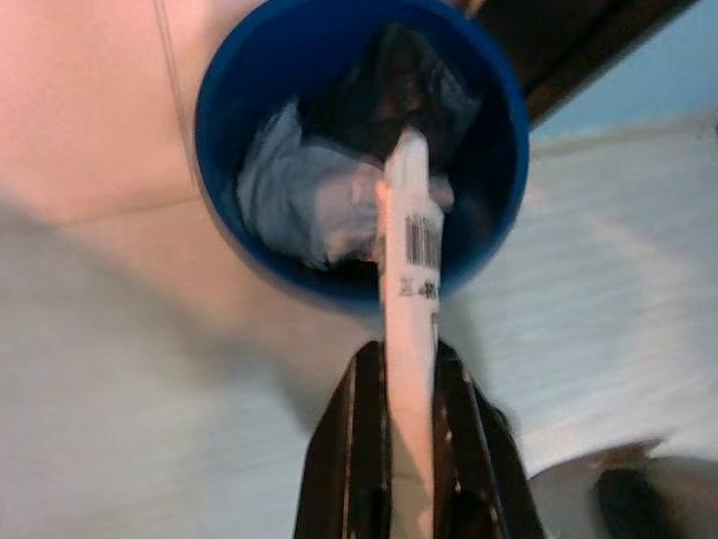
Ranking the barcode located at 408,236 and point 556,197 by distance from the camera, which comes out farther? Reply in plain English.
When the barcode located at 408,236 and point 556,197 are compared by camera distance, the farther is point 556,197.
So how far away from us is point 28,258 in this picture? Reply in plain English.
The z-distance from the camera to point 28,258 is 59.4 centimetres.
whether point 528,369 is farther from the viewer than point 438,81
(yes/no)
Yes.
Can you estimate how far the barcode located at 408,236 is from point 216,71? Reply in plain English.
The straight-line distance between point 216,71 and the barcode located at 408,236 is 36.5 centimetres.
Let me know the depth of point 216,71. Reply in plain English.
The image puts point 216,71 at a depth of 39.5 centimetres.
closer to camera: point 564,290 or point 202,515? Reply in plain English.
Looking at point 564,290 and point 202,515, the camera sits closer to point 202,515.
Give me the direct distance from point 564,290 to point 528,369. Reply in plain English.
The vector from point 564,290 to point 528,369 has a length of 13.2 centimetres.
